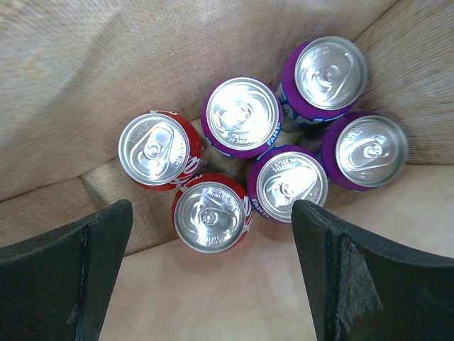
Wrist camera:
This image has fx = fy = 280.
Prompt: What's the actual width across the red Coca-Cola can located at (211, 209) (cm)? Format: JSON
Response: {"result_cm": 6.0}

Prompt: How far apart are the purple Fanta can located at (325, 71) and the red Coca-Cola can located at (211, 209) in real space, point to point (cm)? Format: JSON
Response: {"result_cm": 13.3}

